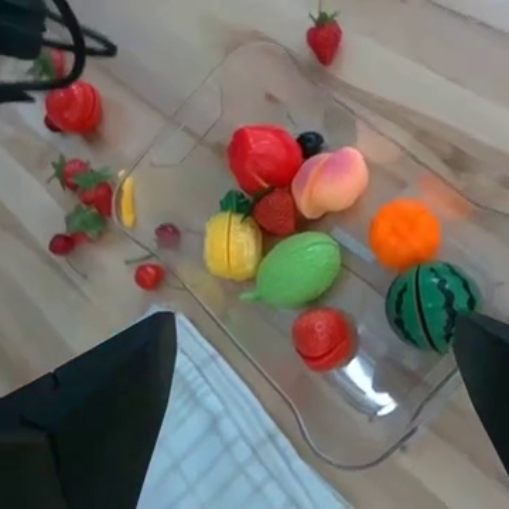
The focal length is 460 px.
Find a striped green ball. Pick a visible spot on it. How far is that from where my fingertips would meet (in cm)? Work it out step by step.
Where the fingertips would meet: pixel (329, 331), depth ~ 10.9 cm
Striped green ball: pixel (429, 306), depth ~ 28.9 cm
Ahead = object depth - fingertip depth = 28.9 - 10.9 = 18.0 cm
Right of the fingertips ~ 8.0 cm
Down from the fingertips ~ 1.5 cm
Straight-line distance = sqrt(ahead**2 + right**2 + down**2) = sqrt(18.0**2 + 8.0**2 + 1.5**2) = 19.8 cm
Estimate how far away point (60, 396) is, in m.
0.065
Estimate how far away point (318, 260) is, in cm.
34.1
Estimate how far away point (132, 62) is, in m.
0.491
